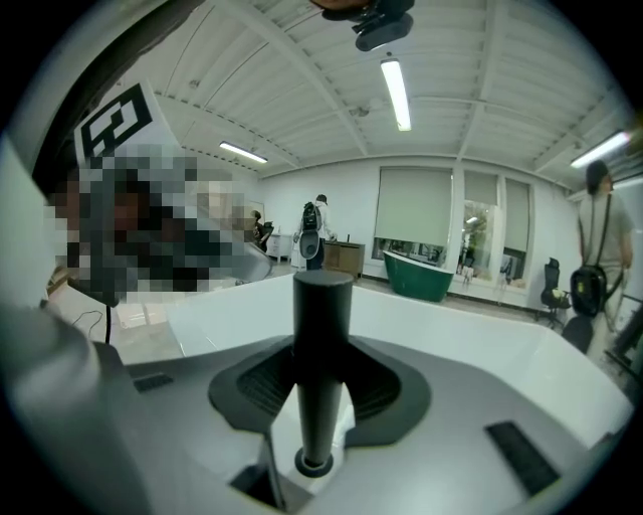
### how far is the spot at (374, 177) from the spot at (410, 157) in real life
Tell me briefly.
Close to 0.90 m.

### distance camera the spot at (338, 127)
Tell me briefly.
Close to 2.23 m.

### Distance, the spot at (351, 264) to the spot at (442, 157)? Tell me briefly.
roughly 2.94 m

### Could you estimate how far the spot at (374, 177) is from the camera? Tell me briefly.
Depth: 3.01 m.

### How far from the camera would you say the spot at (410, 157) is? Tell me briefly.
I'd estimate 2.58 m.

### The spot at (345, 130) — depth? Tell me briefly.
The camera is 2.28 m from the spot at (345, 130).

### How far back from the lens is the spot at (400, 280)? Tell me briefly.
It's roughly 2.37 m from the lens.

